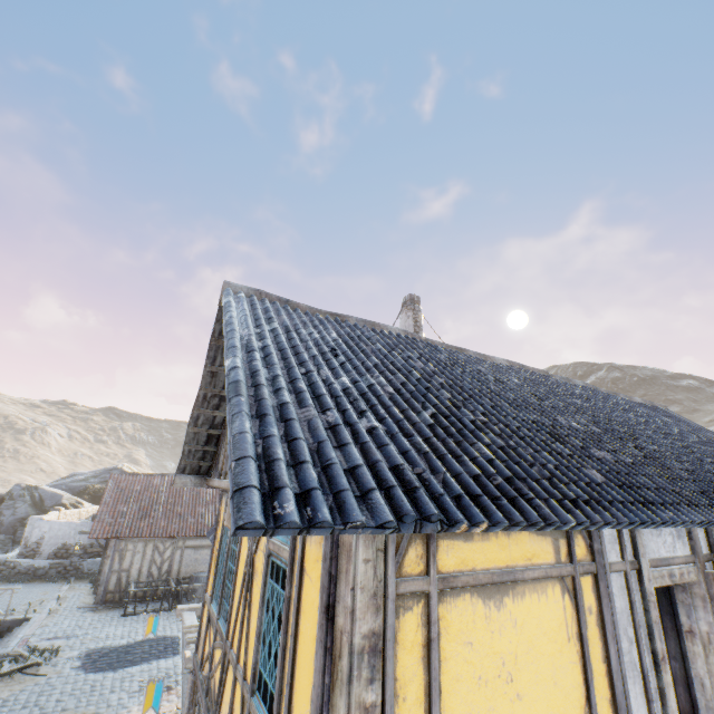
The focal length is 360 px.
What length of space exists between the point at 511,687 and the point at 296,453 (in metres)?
2.64

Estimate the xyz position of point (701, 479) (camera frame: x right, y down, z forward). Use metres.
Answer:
(4.98, 1.77, 5.16)

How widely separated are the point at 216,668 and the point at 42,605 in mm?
18753

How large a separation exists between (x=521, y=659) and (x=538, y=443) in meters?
2.02

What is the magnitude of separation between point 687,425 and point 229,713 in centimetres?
1210

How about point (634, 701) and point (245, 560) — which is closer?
point (634, 701)

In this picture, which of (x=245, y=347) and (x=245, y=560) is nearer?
(x=245, y=347)

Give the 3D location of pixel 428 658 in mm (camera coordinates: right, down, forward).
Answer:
(520, 2179, 2578)

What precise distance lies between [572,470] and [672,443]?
4.95 m

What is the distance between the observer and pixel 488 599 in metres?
2.97

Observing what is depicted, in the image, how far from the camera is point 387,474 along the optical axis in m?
2.41

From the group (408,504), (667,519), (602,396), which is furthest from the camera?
(602,396)

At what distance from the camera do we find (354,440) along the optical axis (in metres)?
2.79

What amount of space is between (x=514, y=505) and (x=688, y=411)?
335 ft

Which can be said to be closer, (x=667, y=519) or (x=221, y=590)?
(x=667, y=519)

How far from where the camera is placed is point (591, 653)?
11.0 feet

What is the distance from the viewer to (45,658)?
1186 centimetres

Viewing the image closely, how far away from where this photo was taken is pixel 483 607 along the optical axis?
9.61 ft

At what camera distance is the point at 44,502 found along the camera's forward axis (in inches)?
1150

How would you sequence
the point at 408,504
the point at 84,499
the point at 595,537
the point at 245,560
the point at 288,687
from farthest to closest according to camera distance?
the point at 84,499 > the point at 245,560 > the point at 595,537 > the point at 288,687 > the point at 408,504

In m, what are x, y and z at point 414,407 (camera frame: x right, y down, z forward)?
(0.61, 0.54, 3.78)

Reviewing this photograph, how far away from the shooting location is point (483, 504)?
2.54 metres

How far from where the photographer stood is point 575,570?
11.5 feet
